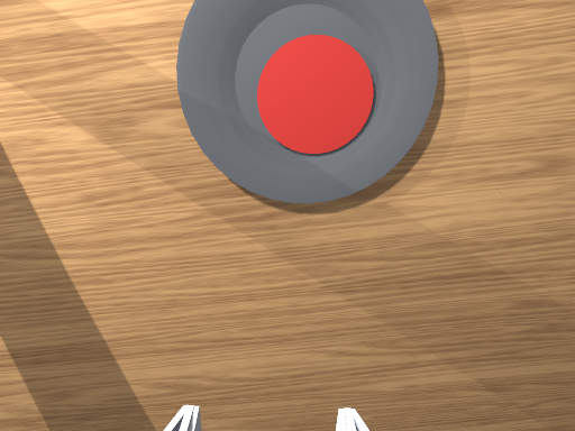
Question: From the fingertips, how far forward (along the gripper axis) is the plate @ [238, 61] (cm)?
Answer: 24.3 cm.

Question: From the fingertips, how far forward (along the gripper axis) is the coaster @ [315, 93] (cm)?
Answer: 23.9 cm.

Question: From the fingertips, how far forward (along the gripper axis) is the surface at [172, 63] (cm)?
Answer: 24.8 cm.

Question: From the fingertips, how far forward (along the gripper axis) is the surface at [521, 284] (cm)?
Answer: 25.0 cm.

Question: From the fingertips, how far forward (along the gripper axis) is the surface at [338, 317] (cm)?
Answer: 25.0 cm.

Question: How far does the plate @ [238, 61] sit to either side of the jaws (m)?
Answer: Roughly 0.028 m to the left for the plate @ [238, 61].

